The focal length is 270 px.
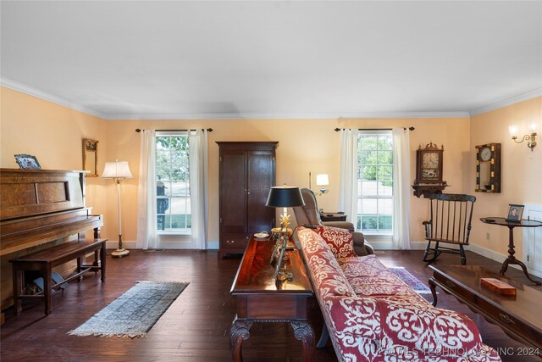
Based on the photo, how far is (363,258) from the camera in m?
2.92

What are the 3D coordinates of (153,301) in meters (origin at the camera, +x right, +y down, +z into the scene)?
(-1.31, 1.34, 2.97)

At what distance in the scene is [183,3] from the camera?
1865mm

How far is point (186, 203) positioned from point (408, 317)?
467cm

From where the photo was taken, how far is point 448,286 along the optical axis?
2.50 meters

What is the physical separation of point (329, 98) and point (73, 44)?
125 inches

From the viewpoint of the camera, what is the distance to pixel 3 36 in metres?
2.28

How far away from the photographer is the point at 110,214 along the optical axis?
16.9 feet

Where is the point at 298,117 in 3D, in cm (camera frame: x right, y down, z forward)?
(52, -121, 507)

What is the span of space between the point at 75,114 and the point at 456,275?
570 centimetres

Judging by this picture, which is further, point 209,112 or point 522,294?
point 209,112

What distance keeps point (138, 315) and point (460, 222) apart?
16.3 feet

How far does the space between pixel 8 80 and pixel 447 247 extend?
7.21m

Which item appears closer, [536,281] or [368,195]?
[536,281]

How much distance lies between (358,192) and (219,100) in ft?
10.1

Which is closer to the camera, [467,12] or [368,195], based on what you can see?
[467,12]

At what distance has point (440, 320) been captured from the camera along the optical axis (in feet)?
3.79

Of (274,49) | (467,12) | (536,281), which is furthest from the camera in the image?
(536,281)

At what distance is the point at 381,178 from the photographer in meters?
5.15

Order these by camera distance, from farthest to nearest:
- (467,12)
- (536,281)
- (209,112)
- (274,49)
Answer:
(209,112) > (536,281) > (274,49) > (467,12)

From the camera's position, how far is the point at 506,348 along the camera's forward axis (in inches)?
85.6

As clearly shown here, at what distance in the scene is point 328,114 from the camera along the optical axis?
198 inches

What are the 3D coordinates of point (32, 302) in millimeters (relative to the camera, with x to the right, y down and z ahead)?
(-2667, 1355, 2979)
